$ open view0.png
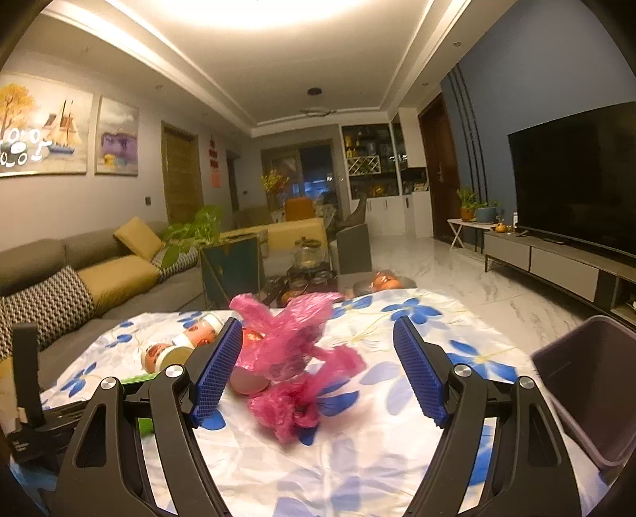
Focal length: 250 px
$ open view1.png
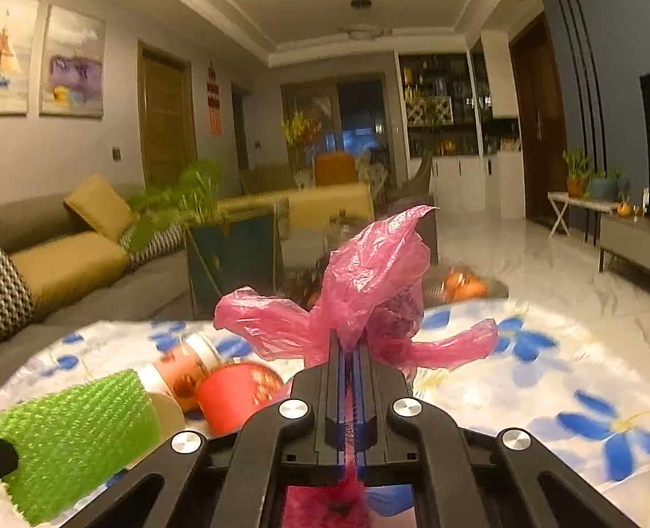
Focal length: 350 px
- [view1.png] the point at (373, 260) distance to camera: 0.13 m.
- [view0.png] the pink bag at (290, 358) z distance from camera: 0.20 m.
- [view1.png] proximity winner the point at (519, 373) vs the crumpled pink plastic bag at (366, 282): The crumpled pink plastic bag at (366, 282).
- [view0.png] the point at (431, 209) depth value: 3.95 m.
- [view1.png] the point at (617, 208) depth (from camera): 1.54 m.
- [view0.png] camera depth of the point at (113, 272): 1.15 m.
